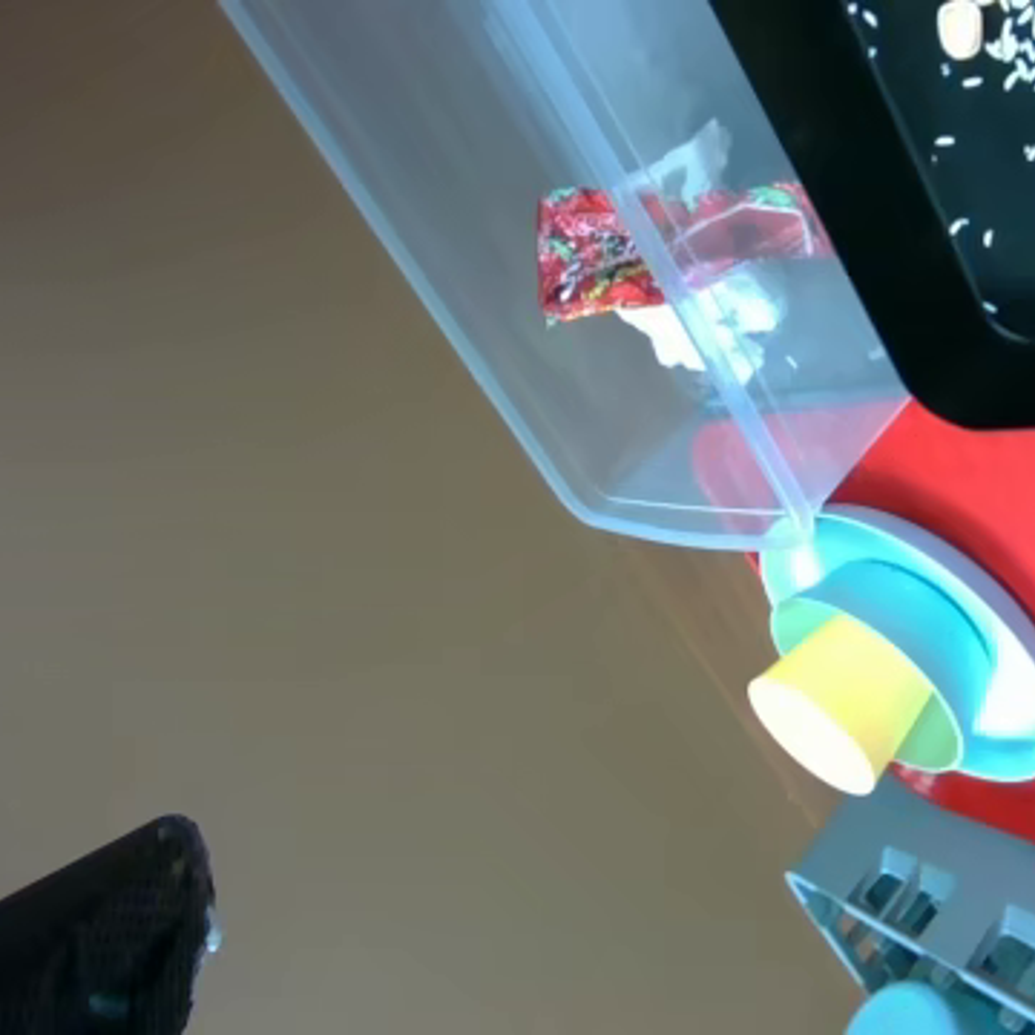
If the camera pans right, does the yellow cup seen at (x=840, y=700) leave the frame earlier or later than whatever is at the centre right now?
Later.
If the yellow cup swapped spots with whatever lies at the centre of the frame, would the yellow cup head right or left?
Left.
